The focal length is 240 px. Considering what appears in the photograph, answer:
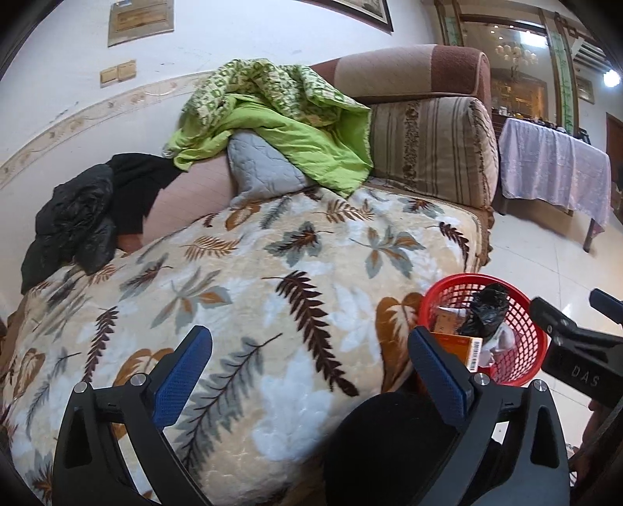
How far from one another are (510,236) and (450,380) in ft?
5.418

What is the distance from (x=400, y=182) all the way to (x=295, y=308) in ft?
1.995

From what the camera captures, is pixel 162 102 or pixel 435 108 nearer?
pixel 435 108

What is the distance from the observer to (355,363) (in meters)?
0.256

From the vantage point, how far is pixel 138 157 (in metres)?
0.704

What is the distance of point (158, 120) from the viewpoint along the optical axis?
746 mm

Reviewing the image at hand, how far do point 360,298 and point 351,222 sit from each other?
0.776 feet

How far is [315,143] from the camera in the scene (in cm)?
76.5

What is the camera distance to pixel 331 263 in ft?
1.342

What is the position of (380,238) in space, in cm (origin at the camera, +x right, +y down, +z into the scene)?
(14.1, -4.1, 46.4)

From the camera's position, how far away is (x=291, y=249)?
0.473 m

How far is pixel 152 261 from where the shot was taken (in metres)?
0.508

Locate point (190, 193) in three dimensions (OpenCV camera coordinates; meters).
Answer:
(-0.405, -0.221, 0.719)

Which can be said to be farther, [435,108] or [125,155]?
[125,155]

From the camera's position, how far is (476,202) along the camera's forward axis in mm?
537

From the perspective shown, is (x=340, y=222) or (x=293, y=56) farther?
(x=293, y=56)

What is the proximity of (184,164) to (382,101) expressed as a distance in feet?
2.452

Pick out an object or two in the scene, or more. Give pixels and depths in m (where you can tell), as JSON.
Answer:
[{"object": "black bag", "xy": [487, 310], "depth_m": 0.266}, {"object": "leaf-patterned blanket", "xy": [241, 280], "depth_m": 0.408}, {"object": "green quilt", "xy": [280, 121], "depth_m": 0.730}, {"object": "basket", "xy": [524, 358]}]
